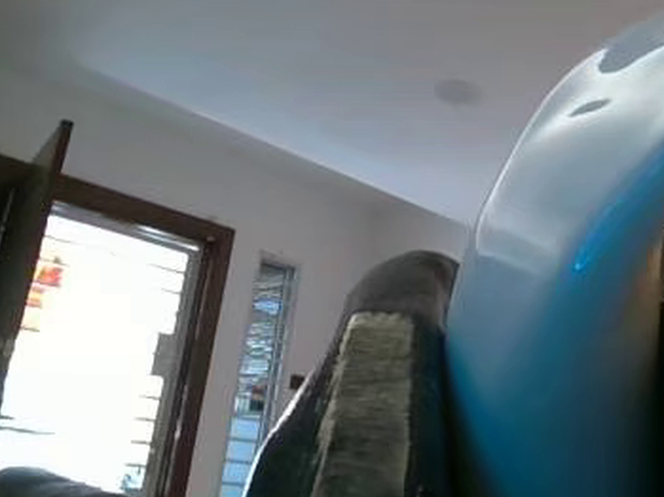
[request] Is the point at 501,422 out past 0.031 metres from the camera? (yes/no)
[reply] Yes
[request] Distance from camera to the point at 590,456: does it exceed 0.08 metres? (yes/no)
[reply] No
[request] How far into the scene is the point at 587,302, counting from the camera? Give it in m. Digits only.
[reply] 0.058
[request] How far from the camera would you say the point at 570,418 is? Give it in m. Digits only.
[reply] 0.061
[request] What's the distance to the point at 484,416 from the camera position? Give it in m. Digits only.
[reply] 0.066
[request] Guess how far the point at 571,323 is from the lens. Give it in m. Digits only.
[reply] 0.059
